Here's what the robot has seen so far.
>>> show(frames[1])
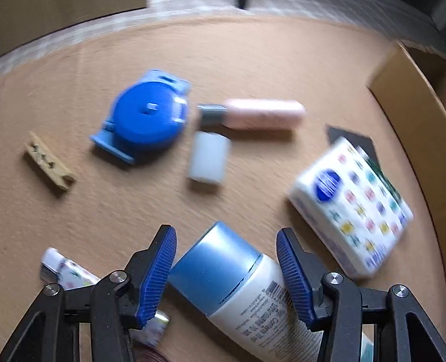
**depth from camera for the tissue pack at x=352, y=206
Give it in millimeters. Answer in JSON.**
{"result_mm": 127}

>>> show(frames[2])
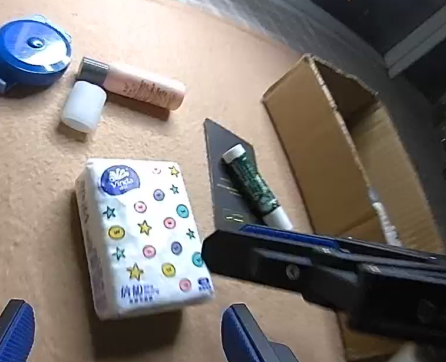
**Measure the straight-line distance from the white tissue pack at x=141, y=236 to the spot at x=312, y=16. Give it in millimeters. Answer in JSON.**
{"result_mm": 703}

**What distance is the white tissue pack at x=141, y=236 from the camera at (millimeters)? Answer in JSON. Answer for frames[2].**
{"result_mm": 164}

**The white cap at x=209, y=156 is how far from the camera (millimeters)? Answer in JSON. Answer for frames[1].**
{"result_mm": 146}

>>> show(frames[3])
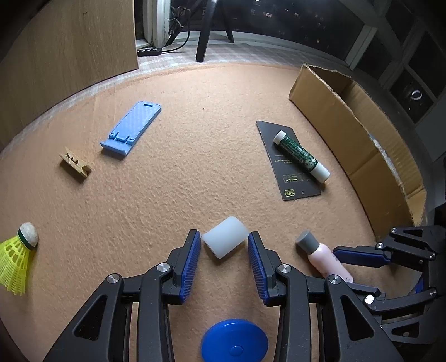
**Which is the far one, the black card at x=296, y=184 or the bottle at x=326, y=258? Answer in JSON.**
{"result": "black card"}

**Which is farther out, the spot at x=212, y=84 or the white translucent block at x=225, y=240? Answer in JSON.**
{"result": "spot at x=212, y=84"}

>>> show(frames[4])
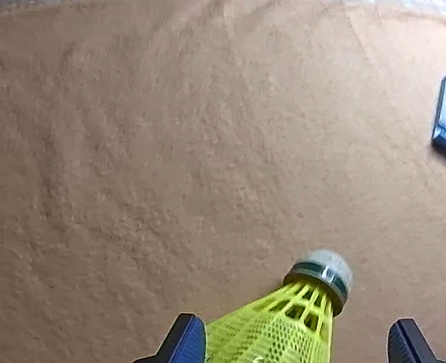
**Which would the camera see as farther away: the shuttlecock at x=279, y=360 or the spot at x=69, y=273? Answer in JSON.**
{"result": "spot at x=69, y=273"}

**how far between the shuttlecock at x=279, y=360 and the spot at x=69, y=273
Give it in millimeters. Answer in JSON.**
{"result_mm": 98}

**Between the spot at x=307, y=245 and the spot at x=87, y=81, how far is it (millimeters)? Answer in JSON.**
{"result_mm": 146}

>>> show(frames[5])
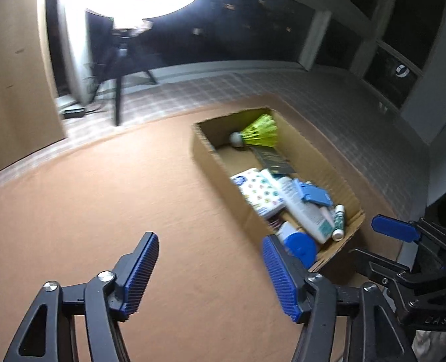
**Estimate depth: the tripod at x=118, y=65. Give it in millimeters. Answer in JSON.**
{"result_mm": 317}

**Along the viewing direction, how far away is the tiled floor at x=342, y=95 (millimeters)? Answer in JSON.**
{"result_mm": 734}

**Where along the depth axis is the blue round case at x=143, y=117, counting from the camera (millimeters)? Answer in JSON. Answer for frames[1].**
{"result_mm": 142}

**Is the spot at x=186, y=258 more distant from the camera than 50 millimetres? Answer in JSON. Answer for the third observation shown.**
{"result": true}

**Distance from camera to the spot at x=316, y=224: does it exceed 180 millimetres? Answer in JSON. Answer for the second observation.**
{"result": true}

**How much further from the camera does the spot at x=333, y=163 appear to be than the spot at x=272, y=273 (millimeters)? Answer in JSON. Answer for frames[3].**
{"result_mm": 112}

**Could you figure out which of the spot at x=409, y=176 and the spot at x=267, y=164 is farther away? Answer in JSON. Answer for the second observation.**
{"result": "spot at x=409, y=176"}

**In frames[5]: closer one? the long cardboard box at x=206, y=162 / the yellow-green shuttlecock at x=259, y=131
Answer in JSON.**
{"result": "long cardboard box"}

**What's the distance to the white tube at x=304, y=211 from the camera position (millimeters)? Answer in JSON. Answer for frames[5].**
{"result_mm": 274}

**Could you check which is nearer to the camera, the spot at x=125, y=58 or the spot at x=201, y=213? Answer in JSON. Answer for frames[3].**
{"result": "spot at x=201, y=213"}

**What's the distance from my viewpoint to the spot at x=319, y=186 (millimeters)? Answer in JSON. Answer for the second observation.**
{"result_mm": 302}

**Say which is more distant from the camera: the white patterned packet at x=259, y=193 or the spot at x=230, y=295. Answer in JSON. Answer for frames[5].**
{"result": "white patterned packet at x=259, y=193"}

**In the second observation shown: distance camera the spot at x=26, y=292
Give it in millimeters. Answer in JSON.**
{"result_mm": 144}

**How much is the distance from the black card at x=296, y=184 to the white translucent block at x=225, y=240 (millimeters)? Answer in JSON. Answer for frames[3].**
{"result_mm": 94}

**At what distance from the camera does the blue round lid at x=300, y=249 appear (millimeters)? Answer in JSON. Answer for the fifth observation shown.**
{"result_mm": 232}

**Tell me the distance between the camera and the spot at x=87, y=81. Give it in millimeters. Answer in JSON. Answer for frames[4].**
{"result_mm": 210}

